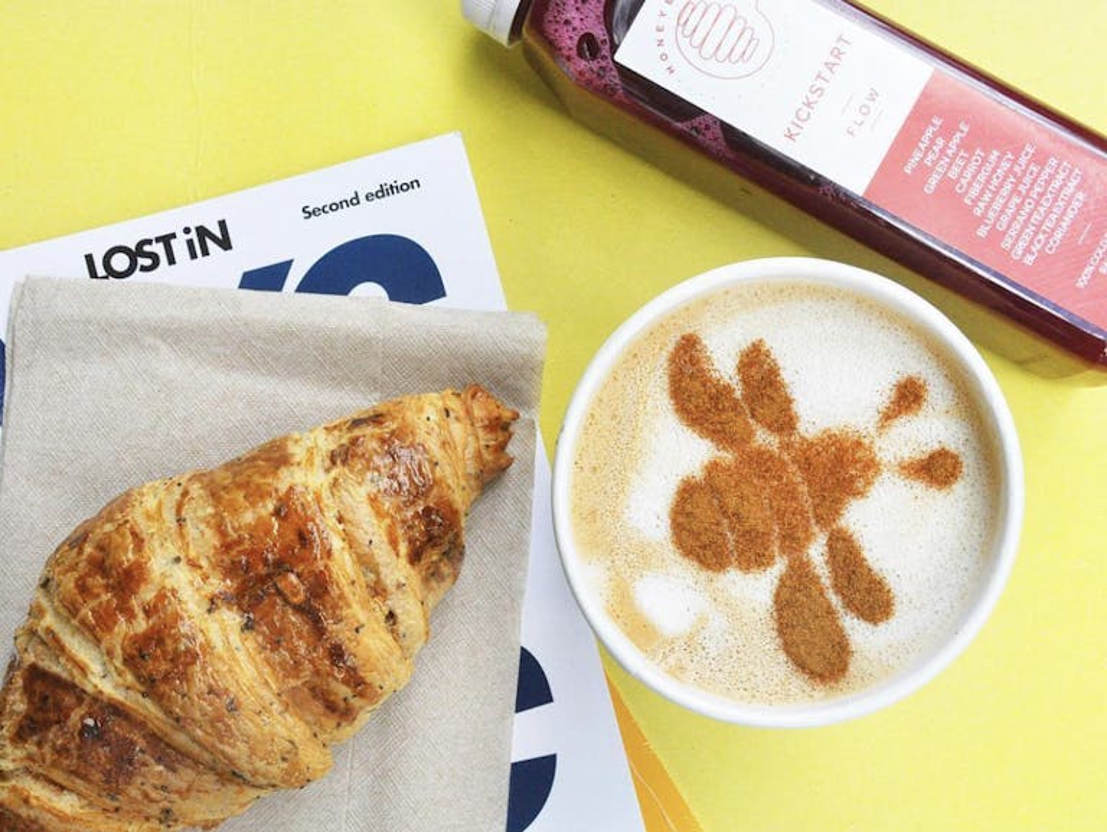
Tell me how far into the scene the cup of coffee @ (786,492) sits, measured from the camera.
30.8 cm

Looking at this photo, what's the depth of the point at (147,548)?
31.5 cm

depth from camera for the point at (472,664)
36.2 cm

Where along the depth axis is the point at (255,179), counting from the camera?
37.9 cm

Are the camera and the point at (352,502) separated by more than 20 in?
No

